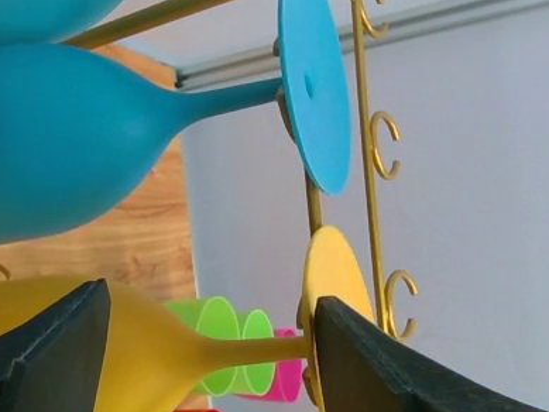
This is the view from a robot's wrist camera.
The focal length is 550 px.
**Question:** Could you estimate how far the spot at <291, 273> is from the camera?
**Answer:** ~811 millimeters.

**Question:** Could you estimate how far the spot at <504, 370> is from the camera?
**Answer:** ~719 millimeters.

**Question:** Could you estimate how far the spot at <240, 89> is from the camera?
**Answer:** ~188 millimeters.

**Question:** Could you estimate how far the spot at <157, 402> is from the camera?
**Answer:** ~178 millimeters.

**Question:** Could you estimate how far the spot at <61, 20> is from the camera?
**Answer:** ~209 millimeters.

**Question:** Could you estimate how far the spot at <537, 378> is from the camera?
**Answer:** ~707 millimeters.

